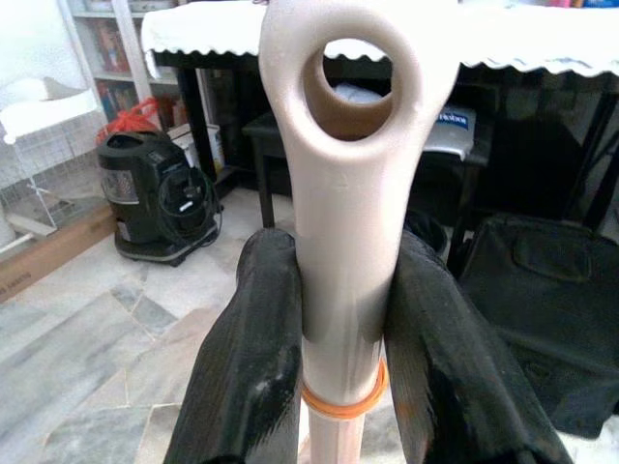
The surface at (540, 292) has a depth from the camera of 85.1 centimetres.
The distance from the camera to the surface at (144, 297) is 119.0 centimetres.
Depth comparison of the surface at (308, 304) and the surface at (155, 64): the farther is the surface at (155, 64).
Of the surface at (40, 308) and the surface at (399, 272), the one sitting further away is the surface at (40, 308).
